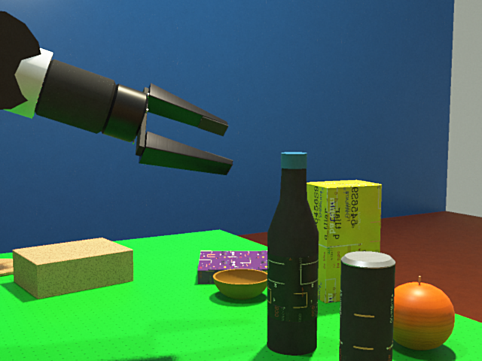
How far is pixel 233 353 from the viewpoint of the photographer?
66.6cm

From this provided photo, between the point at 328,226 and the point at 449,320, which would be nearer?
the point at 449,320

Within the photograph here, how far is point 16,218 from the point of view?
379.6 cm

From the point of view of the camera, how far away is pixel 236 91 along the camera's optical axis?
4.54m

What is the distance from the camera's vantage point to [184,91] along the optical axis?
14.164ft

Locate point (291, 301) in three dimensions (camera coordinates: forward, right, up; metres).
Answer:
(0.654, 0.058, -0.137)

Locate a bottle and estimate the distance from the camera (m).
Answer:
(292, 265), 0.649 m

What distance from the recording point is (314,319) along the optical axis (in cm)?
66.9

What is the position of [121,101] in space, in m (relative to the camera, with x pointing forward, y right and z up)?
(0.624, -0.129, 0.086)

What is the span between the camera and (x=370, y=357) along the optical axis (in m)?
0.56

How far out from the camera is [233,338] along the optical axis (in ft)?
2.33

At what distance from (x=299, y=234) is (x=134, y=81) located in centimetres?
364.7

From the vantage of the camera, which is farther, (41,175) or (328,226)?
(41,175)

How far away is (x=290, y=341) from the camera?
0.66 meters

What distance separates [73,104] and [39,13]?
3489 mm

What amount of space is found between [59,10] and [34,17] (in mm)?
171

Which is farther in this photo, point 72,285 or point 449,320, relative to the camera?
point 72,285

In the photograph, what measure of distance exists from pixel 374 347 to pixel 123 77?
12.307 feet
